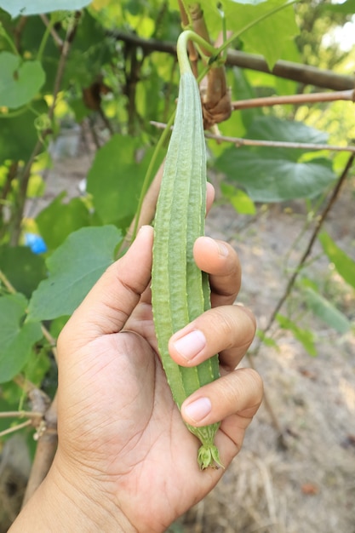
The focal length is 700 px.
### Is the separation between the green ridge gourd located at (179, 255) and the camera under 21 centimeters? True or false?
False.

